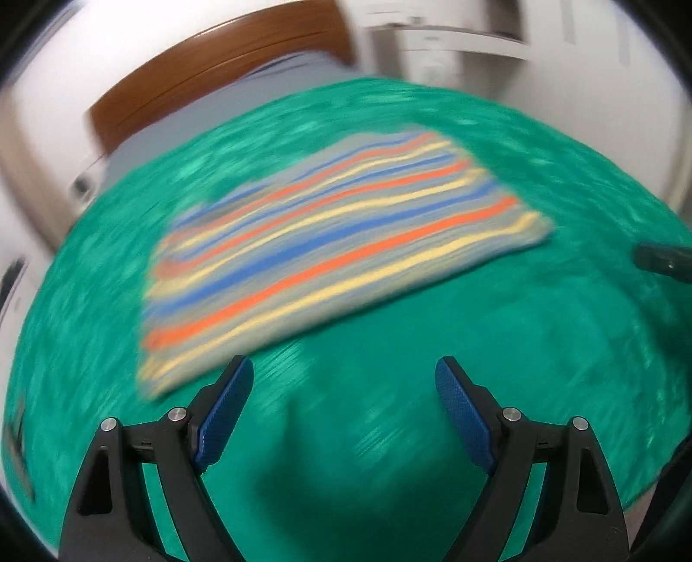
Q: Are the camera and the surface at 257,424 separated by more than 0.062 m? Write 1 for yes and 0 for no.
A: 1
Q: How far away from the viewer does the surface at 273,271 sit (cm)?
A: 21.2 cm
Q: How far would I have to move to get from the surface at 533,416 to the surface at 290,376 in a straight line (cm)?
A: 15.0 cm
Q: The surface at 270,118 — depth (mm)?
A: 597 mm
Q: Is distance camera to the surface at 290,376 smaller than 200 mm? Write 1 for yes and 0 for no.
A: 1
